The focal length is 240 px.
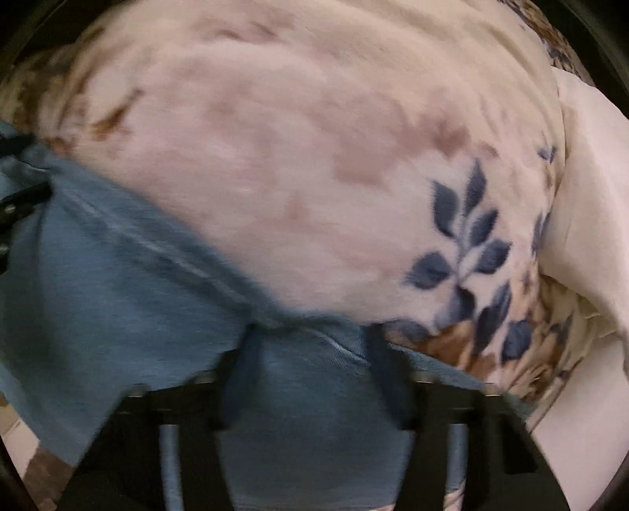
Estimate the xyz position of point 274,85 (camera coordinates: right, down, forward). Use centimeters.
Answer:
(-1.6, -7.3, 7.7)

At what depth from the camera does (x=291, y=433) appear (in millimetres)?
97

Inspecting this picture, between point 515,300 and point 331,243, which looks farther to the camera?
point 515,300

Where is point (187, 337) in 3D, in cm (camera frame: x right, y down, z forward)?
(-5.4, 3.1, 9.1)

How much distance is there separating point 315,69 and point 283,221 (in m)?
0.068

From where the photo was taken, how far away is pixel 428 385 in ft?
0.216

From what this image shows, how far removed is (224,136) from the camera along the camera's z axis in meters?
0.080

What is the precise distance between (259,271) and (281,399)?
5.9 cm

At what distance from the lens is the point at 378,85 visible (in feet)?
0.268

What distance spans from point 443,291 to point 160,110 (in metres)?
0.158

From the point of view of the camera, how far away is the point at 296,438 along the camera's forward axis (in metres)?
0.098

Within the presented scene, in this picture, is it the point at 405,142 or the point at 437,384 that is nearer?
the point at 437,384

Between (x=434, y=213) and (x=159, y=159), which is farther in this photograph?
(x=434, y=213)

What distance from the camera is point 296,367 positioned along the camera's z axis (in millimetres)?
98

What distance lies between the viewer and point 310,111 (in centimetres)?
8.2

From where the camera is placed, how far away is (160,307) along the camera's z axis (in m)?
0.086

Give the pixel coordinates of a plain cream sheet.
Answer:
(590, 197)

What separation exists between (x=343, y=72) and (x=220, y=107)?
5.4cm
